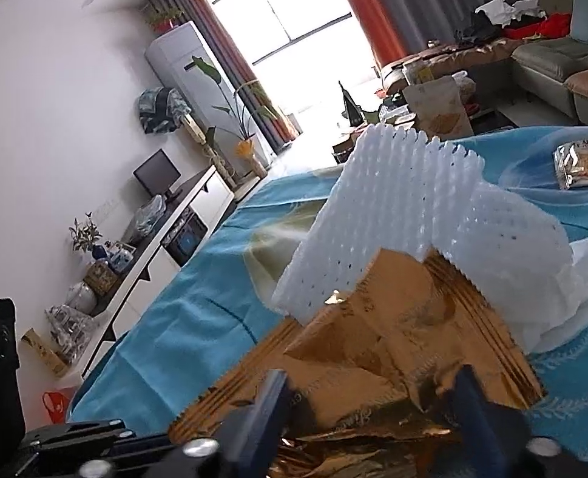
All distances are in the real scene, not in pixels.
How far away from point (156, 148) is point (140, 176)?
1.474ft

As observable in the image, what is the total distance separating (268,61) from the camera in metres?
3.523

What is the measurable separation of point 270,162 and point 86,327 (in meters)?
2.255

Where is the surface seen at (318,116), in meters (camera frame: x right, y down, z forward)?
(0.220, -1.279, 3.760)

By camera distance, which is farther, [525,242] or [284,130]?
[284,130]

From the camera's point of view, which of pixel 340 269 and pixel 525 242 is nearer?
pixel 525 242

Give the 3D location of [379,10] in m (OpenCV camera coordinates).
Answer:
(0.632, -2.039, 2.787)

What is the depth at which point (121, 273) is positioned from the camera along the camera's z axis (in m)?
1.886

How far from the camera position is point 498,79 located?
5.825ft

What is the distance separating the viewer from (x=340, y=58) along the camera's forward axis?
11.173 ft

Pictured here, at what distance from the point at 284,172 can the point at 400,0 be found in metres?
1.856

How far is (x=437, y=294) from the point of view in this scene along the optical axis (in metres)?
0.116

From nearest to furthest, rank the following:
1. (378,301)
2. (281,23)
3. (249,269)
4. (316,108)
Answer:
(378,301) → (249,269) → (281,23) → (316,108)

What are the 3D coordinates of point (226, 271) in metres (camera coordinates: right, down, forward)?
(-0.063, 0.029, 0.339)

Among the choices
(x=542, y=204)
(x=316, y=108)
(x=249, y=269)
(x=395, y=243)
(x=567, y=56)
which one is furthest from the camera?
(x=316, y=108)

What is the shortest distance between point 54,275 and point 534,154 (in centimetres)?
209.7

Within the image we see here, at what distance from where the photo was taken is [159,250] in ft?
6.769

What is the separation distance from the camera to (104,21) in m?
2.567

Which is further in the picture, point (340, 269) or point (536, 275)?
point (340, 269)

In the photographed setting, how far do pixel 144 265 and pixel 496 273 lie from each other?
200.9 centimetres

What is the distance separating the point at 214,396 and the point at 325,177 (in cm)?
29.3

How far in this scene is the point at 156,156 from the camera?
8.763 feet

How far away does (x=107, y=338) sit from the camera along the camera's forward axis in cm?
155.0
